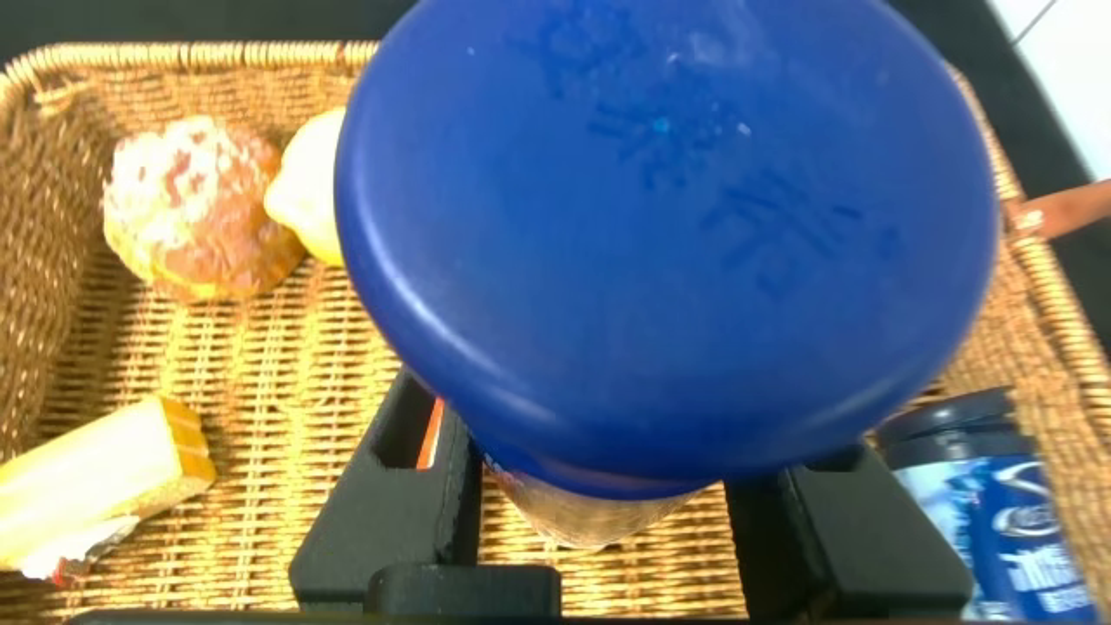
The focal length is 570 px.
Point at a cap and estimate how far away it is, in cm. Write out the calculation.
Pixel: (665, 193)
Edge pixels: (342, 249), (993, 249)
Apparent span = 993 - 342 = 651 px
True span ≈ 7.4 cm
Depth = focal length × true span / apparent span = 570 × 7.4 / 651 = 6.5 cm
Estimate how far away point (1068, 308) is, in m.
0.207
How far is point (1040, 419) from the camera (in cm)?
20.3
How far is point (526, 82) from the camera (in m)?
0.067
